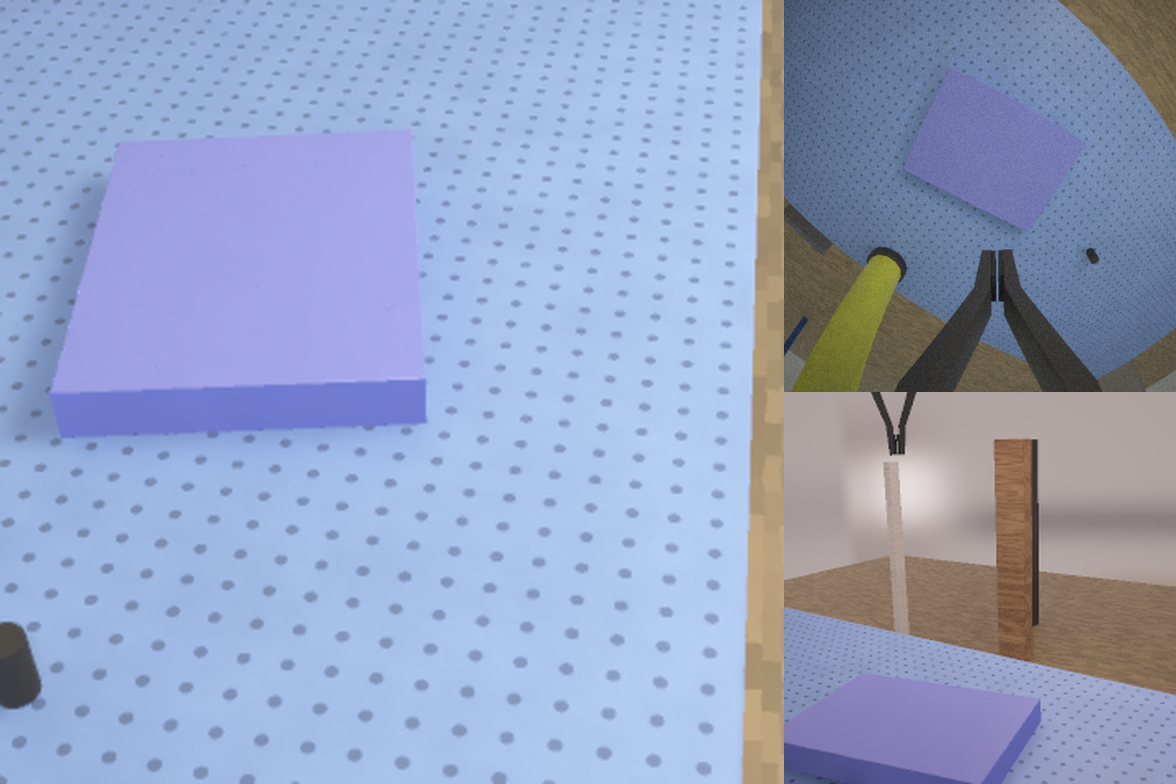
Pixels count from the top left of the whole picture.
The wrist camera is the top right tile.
camera depth of the cap near (1092, 256) (cm)	43.6
farther object (the box near (991, 151) | the surface at (1151, 336))	surface at (1151, 336)
depth reading for the surface at (868, 313) (cm)	32.9
